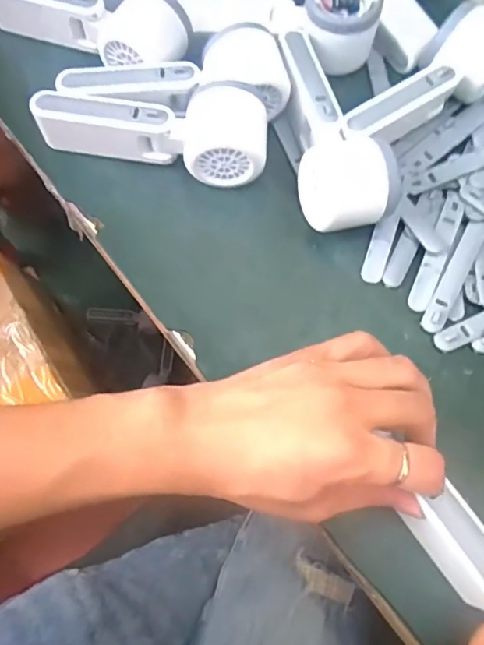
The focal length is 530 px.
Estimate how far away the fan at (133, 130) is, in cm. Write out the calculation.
Endpoints: (37, 127), (267, 127)
Actual size ≈ 17.2 cm
Size in pixels = 267 - 37 = 230 px
Depth = focal length × actual size / size in pixels = 530 × 17.2 / 230 = 39.6 cm
